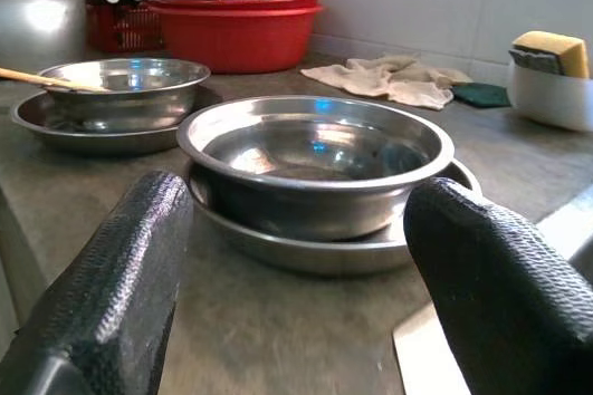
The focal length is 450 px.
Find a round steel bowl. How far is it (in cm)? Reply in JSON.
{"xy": [308, 167], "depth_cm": 31.9}
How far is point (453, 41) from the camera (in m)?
0.626
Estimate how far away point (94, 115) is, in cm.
36.8
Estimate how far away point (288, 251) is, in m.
0.205
